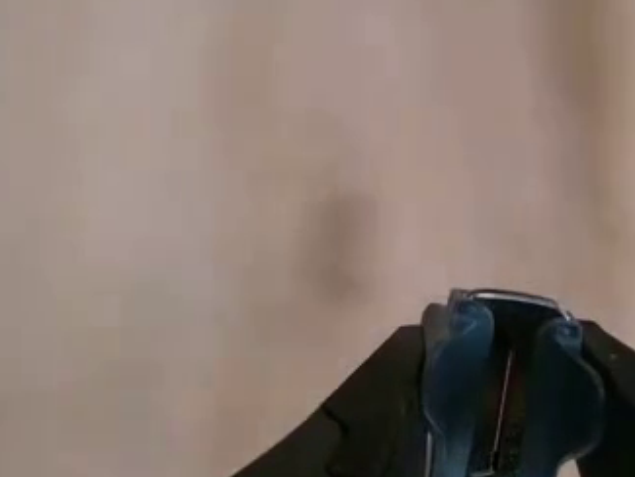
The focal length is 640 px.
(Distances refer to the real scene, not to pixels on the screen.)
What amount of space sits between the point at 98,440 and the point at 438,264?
0.333 feet

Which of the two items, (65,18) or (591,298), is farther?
(65,18)

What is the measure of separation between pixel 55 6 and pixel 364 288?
12.8 cm

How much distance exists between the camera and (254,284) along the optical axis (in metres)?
0.183

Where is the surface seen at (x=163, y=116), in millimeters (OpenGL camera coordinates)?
(-44, 36, -197)

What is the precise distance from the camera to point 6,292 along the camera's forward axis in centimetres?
19.1

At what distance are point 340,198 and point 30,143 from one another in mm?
91

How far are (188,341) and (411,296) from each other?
0.203ft

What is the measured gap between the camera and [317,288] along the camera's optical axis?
0.591ft

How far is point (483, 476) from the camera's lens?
9.7 cm

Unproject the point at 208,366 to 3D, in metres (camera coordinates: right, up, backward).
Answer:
(-0.028, -0.035, -0.179)

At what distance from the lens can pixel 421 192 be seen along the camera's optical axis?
0.598 feet

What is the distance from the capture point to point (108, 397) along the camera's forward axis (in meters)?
0.181

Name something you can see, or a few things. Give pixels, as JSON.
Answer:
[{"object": "staple remover", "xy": [489, 358]}]

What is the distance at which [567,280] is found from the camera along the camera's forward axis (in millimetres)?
171

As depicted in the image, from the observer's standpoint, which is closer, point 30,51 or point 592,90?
point 592,90

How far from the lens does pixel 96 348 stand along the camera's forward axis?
0.184 metres

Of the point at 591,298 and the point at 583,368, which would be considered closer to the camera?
the point at 583,368
